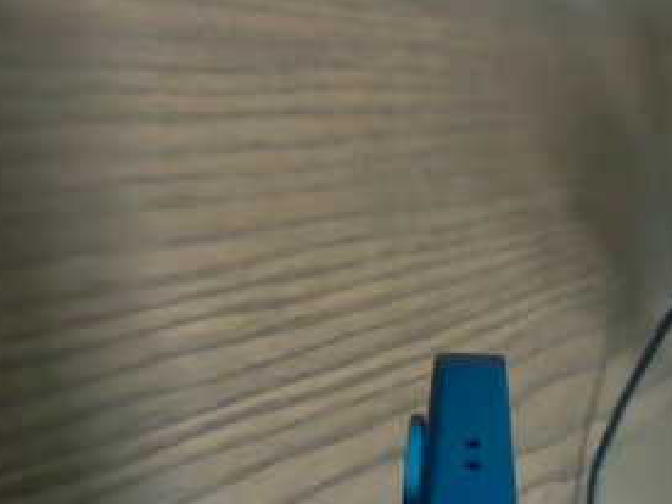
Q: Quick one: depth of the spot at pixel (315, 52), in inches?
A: 8.4 in
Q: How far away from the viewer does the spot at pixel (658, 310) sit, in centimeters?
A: 39.2 cm
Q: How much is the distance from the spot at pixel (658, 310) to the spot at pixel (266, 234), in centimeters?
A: 26.8 cm
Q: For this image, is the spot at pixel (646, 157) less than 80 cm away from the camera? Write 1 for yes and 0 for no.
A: 1
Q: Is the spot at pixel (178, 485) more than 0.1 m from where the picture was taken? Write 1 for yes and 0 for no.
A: 1
